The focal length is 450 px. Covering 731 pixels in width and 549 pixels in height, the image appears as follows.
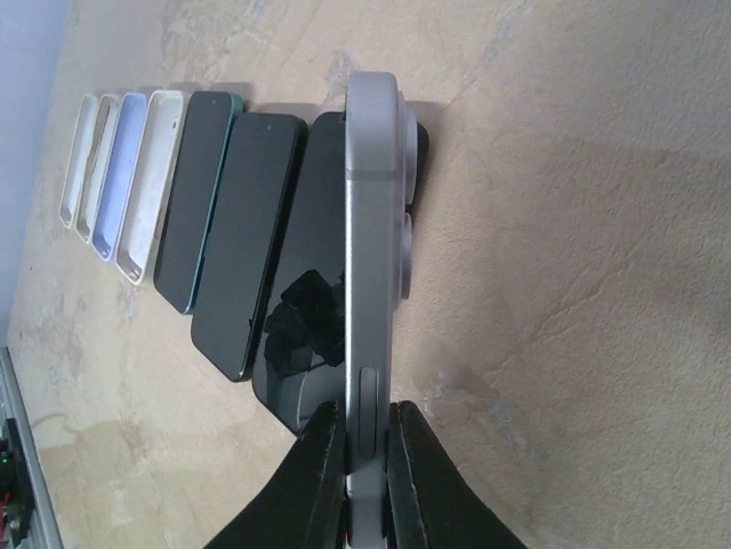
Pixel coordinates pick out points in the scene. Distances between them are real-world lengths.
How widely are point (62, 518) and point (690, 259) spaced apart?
0.587 meters

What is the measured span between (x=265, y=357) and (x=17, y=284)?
757mm

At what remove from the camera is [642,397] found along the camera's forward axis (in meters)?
0.119

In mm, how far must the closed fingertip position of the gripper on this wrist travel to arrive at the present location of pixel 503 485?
73

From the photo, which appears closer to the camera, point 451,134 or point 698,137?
point 698,137

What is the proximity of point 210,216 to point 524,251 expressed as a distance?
203 millimetres

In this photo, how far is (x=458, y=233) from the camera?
16.4cm

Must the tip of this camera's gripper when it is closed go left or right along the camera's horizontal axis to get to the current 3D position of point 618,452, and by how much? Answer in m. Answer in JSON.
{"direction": "right", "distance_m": 0.069}

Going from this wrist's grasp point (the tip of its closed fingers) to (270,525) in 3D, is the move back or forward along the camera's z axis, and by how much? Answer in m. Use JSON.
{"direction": "back", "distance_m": 0.044}

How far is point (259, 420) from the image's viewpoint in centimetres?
23.7

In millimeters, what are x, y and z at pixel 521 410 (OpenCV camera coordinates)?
(49, 44, 141)

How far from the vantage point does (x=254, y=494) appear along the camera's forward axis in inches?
9.24

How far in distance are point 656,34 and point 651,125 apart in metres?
0.026

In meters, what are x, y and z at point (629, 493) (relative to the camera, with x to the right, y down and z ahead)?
(0.071, 0.059, 0.119)

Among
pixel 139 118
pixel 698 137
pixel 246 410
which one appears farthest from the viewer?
pixel 139 118

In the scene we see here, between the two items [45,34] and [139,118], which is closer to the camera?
[139,118]

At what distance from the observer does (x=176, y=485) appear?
0.966 ft

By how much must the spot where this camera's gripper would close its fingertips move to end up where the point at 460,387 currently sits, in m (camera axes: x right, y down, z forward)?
(0.033, 0.007, 0.061)

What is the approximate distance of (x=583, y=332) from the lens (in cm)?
13.1

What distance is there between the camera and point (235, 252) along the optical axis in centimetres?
25.3

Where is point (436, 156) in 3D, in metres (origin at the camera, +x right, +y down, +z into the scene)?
(0.028, -0.045, 0.174)

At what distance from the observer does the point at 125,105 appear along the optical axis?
42.5 centimetres

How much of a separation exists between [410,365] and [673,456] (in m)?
0.086

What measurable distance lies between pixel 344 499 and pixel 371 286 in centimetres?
4.1

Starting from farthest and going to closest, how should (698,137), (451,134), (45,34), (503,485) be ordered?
1. (45,34)
2. (451,134)
3. (503,485)
4. (698,137)

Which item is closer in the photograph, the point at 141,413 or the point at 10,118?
the point at 141,413

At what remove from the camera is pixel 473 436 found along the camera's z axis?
5.98 inches
